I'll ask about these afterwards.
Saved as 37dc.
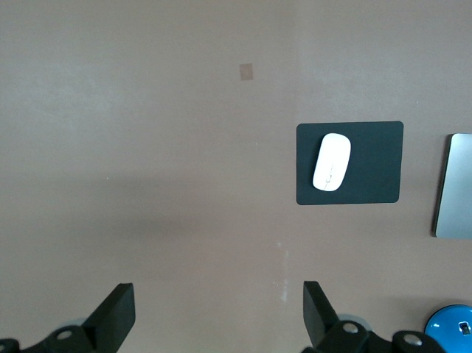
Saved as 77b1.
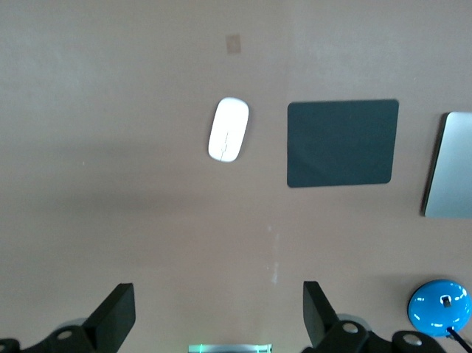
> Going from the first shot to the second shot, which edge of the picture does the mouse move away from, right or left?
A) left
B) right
B
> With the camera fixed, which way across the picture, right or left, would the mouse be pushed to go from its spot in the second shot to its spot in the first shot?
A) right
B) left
A
